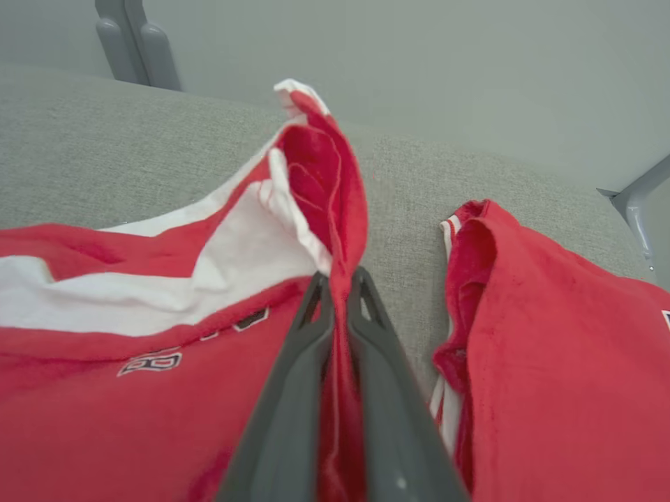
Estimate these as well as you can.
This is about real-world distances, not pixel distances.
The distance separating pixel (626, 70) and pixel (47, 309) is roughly 724 mm.
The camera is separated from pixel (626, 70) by 501 mm.
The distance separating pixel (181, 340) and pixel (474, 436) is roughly 133 mm.
